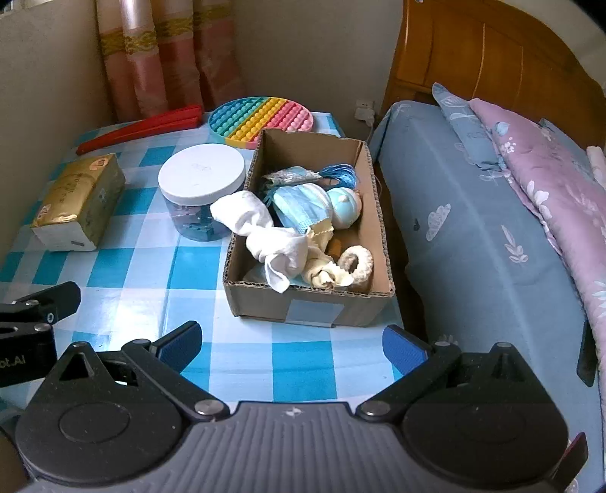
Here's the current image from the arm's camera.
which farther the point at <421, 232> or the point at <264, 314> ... the point at <421, 232>
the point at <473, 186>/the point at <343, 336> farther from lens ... the point at <473, 186>
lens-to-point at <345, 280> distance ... 20.6 cm
